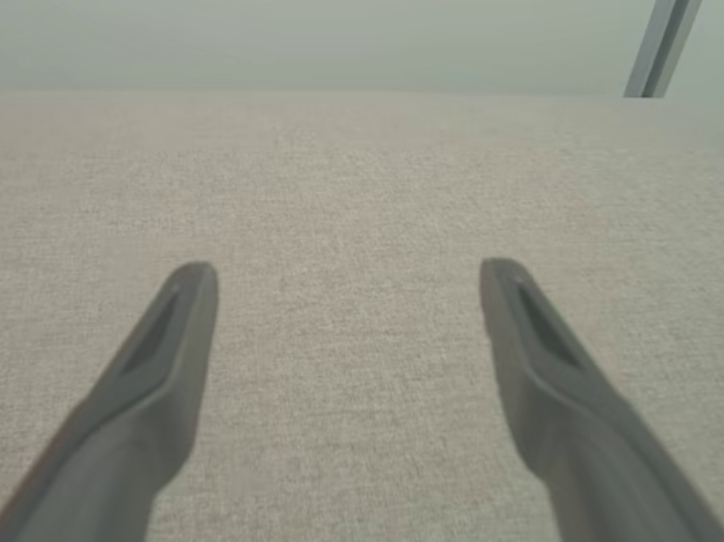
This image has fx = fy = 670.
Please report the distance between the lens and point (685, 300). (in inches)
Approx. 11.5 inches

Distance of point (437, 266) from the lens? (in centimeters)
Approx. 28.9 centimeters

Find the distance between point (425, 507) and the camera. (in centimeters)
Approx. 20.7 centimeters

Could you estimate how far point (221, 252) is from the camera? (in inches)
Approx. 11.0 inches

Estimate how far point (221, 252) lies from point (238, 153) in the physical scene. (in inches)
Approx. 3.6 inches

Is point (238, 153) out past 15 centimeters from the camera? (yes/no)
Yes

